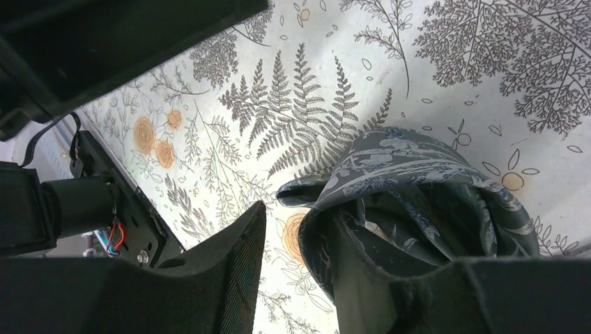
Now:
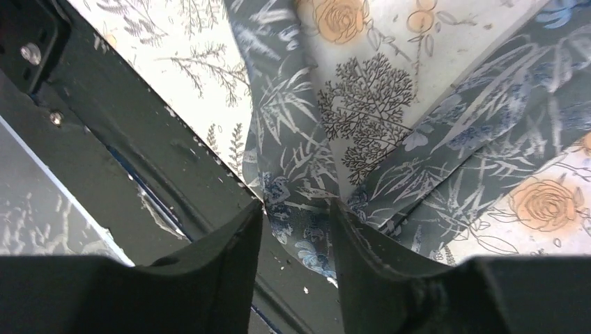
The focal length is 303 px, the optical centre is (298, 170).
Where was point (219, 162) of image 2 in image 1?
out of view
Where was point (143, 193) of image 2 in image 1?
out of view
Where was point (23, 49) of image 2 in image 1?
[138, 250]
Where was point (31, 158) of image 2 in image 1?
hidden
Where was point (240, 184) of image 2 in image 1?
out of view
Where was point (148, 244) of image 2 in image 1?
out of view
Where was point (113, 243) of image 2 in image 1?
out of view
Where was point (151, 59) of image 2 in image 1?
hidden
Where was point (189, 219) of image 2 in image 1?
out of view
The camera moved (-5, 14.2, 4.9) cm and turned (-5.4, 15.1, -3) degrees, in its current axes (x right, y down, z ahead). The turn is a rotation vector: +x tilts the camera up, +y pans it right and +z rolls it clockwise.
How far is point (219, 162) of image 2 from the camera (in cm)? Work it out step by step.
In image 1: out of view, so can't triangulate
Estimated depth ≈ 20.5 cm
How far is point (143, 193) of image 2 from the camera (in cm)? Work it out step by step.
In image 1: out of view, so can't triangulate
Estimated depth ≈ 22.6 cm
